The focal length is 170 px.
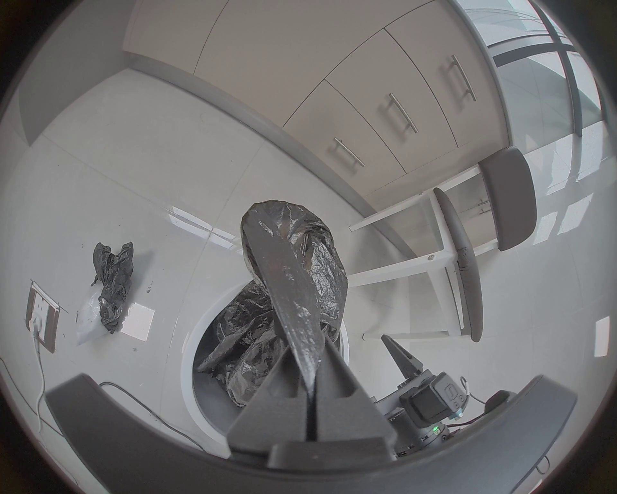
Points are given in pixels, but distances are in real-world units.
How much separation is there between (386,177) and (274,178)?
0.439m

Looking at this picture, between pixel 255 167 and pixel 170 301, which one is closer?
pixel 170 301

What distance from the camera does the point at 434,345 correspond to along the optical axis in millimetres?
799

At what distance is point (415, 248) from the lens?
39.39 inches

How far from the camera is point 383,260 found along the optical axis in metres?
0.938

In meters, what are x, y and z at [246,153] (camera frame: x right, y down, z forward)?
(-0.216, -0.330, 0.519)

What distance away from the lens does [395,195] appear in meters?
0.672

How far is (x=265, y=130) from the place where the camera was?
557mm

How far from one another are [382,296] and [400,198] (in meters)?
0.506

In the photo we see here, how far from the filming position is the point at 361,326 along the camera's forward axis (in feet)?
2.135

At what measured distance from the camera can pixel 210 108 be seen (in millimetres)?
457

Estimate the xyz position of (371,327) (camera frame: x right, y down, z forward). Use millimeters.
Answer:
(288, 370, 693)

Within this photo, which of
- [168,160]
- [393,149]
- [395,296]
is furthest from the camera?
[395,296]

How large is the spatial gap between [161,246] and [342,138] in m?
0.616

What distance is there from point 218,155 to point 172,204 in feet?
0.734

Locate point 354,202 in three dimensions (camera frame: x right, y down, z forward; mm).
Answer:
(236, -229, 816)

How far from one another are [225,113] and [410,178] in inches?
30.68

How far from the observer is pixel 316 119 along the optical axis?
0.456 metres

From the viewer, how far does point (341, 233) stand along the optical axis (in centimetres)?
72.9

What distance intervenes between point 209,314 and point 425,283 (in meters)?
1.311

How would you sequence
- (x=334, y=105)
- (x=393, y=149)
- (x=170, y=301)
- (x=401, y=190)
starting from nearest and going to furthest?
(x=170, y=301), (x=334, y=105), (x=393, y=149), (x=401, y=190)

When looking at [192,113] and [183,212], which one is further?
[192,113]

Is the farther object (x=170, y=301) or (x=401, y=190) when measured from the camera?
(x=401, y=190)
